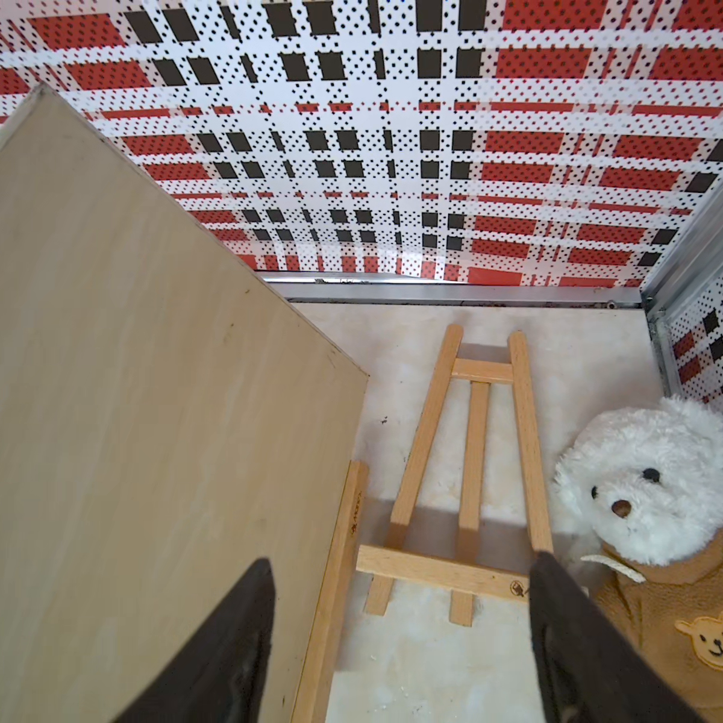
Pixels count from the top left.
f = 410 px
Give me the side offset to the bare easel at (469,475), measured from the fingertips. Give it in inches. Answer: 2.9 in right
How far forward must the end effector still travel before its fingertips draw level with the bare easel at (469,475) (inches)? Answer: 9.9 in
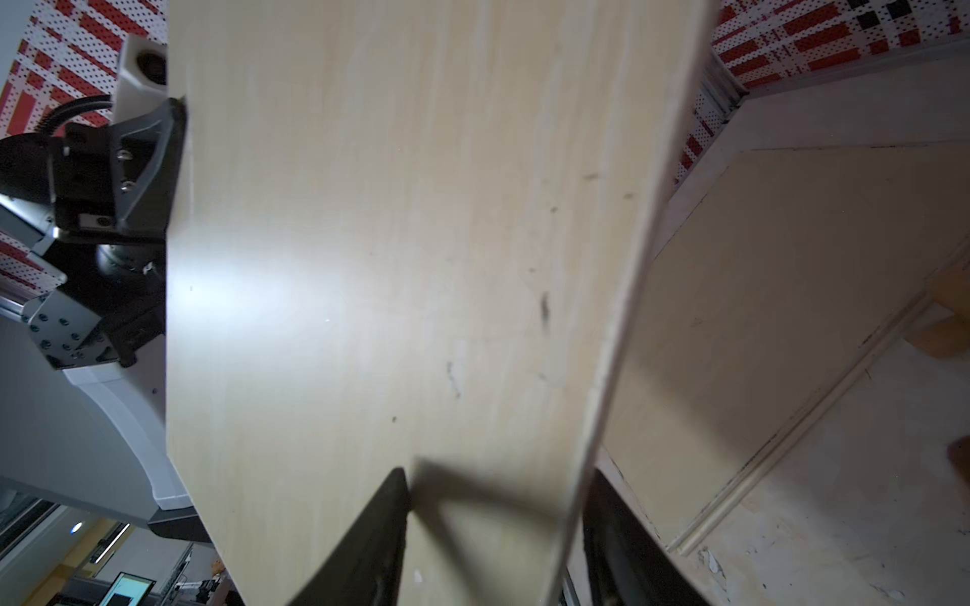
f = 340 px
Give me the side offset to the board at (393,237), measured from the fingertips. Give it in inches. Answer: 1.1 in left
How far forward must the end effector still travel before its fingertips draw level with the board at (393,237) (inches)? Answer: 1.1 in
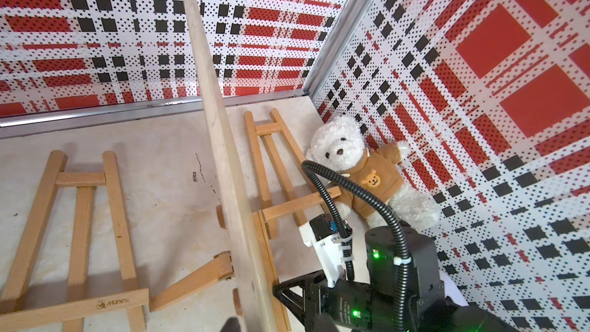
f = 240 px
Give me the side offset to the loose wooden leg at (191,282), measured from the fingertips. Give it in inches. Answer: 4.8 in left
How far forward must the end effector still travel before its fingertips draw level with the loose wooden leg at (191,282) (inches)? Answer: 7.4 in
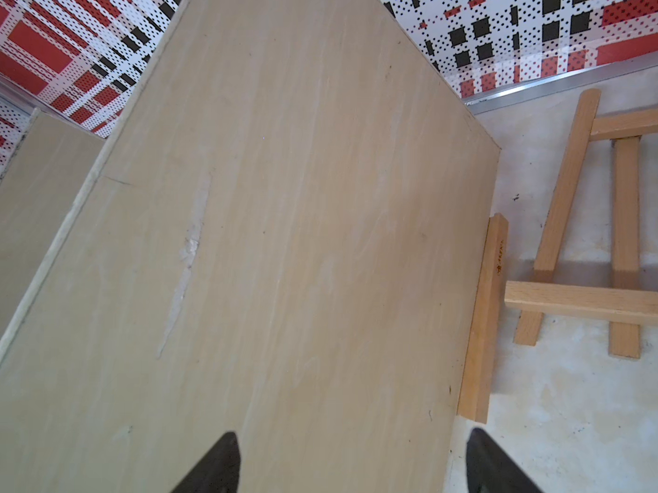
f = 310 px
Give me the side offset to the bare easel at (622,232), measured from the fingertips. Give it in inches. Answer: 10.4 in right
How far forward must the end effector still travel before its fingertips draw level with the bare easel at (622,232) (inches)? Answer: 9.0 in
